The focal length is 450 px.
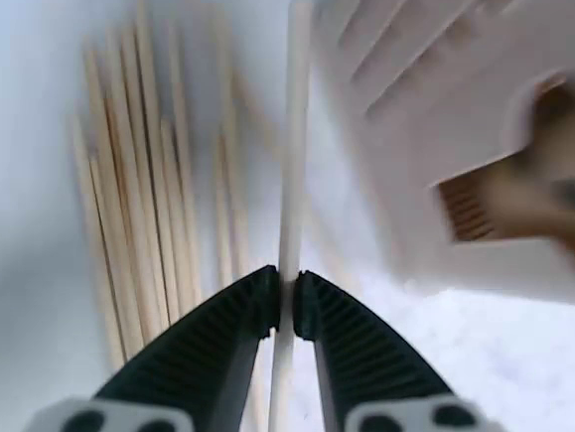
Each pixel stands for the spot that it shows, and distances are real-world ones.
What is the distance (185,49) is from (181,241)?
84mm

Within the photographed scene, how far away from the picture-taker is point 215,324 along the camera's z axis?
108mm

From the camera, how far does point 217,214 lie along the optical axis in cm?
19.9

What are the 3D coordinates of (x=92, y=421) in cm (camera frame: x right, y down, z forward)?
(-3.2, 3.4, 7.5)

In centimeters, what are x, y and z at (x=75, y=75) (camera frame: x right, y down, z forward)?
(-8.8, -5.8, 19.0)

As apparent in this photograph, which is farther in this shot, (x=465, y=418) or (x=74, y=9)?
(x=74, y=9)

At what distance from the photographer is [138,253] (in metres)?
0.192

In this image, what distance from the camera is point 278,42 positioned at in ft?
0.670

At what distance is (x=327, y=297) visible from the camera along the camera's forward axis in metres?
0.120

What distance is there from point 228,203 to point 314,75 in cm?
7.1

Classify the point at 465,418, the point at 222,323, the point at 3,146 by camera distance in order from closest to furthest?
the point at 465,418
the point at 222,323
the point at 3,146

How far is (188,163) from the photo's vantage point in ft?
0.647

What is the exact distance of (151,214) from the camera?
19.4cm

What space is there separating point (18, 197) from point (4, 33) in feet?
0.220

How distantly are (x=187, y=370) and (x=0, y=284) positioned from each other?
0.132 meters

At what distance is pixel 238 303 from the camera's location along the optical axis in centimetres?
11.8
